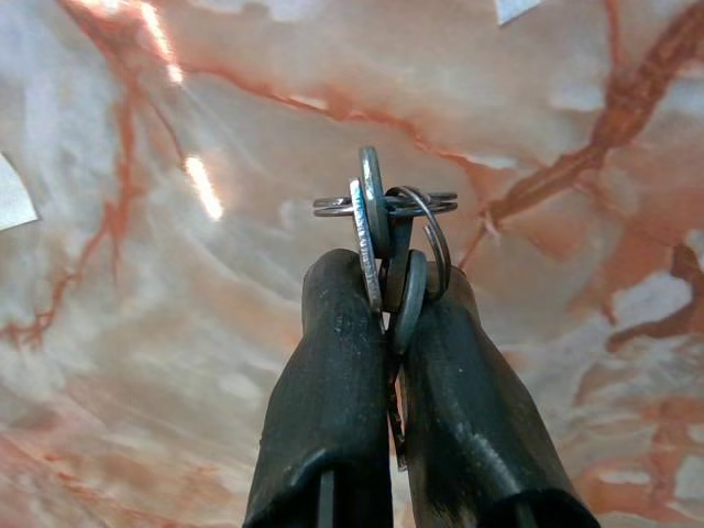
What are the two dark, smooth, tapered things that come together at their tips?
They are the fingers of the gripper.

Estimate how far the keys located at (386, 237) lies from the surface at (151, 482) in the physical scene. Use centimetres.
32.8

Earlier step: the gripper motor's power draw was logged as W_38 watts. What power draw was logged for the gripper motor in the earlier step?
W_38 watts

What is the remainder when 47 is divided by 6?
5

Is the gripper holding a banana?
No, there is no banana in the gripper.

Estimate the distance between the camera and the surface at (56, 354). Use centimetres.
26.3

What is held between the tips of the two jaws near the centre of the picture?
A bunch of keys on rings

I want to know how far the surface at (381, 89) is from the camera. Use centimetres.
14.9

